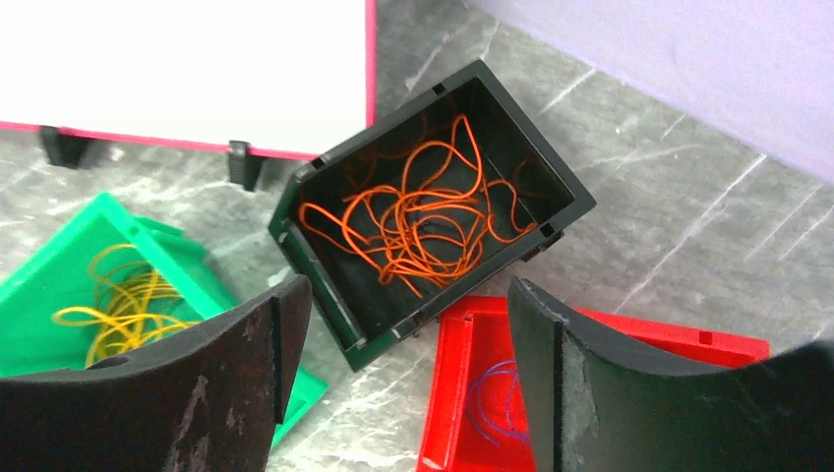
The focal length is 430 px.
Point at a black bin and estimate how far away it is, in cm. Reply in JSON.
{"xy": [326, 280], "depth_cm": 27.9}
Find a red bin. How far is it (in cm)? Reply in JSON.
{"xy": [649, 328], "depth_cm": 23.5}
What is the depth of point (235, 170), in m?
0.305
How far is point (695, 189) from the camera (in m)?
0.332
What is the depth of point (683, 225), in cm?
32.6
